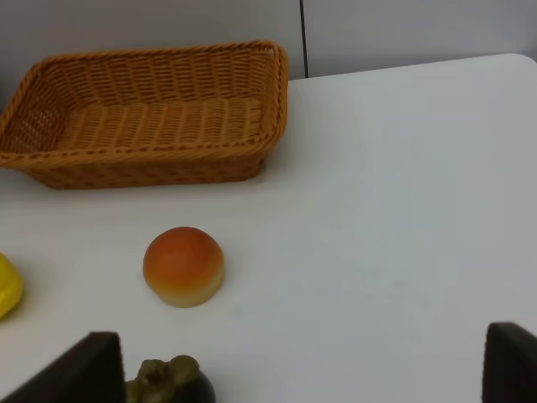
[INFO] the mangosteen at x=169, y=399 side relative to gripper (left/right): Left.
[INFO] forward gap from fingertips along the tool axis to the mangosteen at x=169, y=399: 17.5 cm.
